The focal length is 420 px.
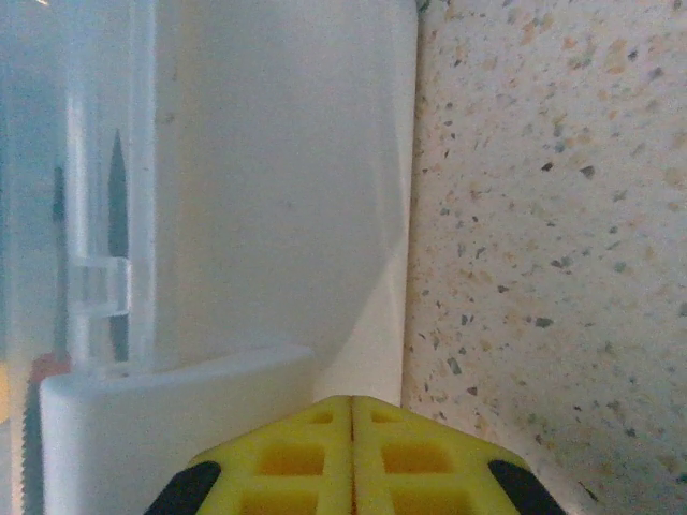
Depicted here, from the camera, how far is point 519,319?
0.090 metres

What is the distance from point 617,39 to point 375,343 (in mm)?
80

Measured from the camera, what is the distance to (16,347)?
0.373 feet

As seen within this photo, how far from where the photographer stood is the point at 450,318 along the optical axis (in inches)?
4.22

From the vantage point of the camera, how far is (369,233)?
0.104 metres

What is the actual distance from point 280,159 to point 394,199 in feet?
0.119

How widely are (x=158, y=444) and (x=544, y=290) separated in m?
0.076

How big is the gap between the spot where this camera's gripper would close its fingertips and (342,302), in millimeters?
26

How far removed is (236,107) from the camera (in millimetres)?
78

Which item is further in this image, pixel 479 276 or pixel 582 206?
pixel 479 276

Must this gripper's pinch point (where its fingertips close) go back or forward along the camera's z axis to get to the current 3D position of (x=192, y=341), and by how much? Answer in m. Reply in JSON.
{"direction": "back", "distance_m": 0.020}

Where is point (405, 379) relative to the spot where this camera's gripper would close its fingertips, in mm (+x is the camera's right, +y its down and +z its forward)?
(16, -1, 28)

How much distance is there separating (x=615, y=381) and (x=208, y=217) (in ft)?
0.254

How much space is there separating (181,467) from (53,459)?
0.018 m

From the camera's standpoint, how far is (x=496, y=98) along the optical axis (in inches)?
3.65

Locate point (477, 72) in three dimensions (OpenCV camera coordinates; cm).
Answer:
(3.1, -4.4, 9.7)

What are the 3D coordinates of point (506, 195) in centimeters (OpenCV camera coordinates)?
(3.6, -1.5, 9.3)

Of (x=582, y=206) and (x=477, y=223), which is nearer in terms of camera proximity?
(x=582, y=206)

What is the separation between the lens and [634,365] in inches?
2.77

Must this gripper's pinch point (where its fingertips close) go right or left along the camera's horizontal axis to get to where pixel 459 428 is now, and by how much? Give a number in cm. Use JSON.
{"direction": "right", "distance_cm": 2.7}

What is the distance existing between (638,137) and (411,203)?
5.8cm

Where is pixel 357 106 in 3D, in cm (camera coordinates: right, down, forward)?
(0.3, -3.7, 9.9)

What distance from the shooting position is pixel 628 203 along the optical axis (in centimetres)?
7.1

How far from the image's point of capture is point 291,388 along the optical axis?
0.083m

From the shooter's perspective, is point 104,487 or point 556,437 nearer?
point 104,487
